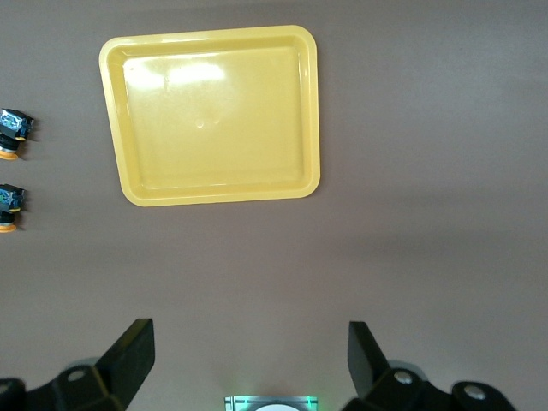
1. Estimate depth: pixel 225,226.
60.1cm
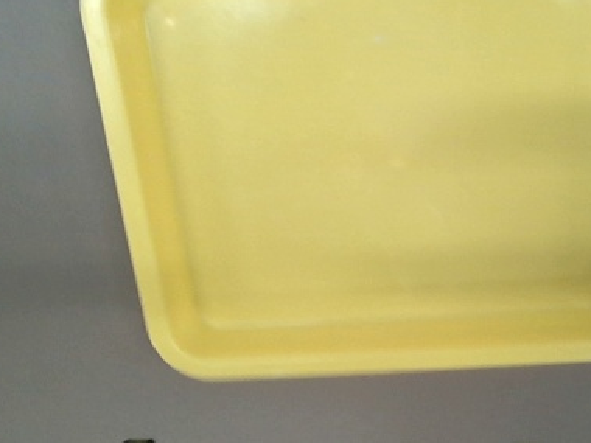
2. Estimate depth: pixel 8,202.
42.0cm
